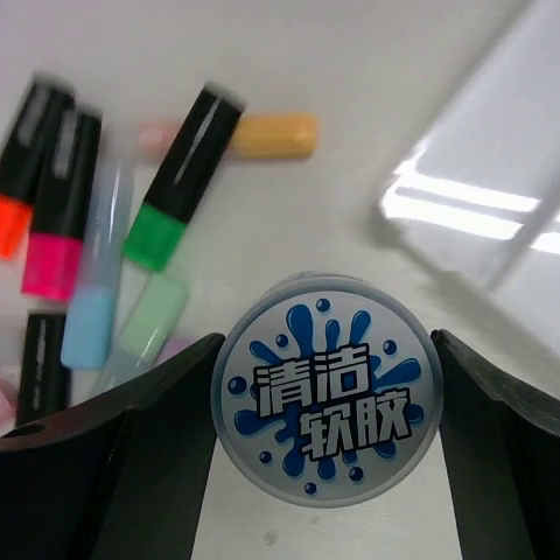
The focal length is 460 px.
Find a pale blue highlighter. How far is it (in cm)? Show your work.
Pixel: (85, 347)
Edge pixels: (82, 368), (115, 160)
Apparent size = √((115 - 82)² + (368 - 160)²) = 211 px
Real size ≈ 11.7 cm
Distance from the camera = focal length · real size / apparent size = 460 · 11.7 / 211 = 25.5 cm
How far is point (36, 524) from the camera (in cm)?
5.8
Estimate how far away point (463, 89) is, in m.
0.268
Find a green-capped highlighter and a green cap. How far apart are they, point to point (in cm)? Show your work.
Green-capped highlighter: at (184, 174), depth ≈ 24.3 cm
Green cap: at (153, 238), depth ≈ 24.9 cm
Difference in the image plane ≈ 3.8 cm
Depth difference = 24.9 - 24.3 = 0.6 cm
Total distance = √(difference in the image plane² + depth difference²) = √(3.8² + 0.6²) = 3.8 cm
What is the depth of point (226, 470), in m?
0.261
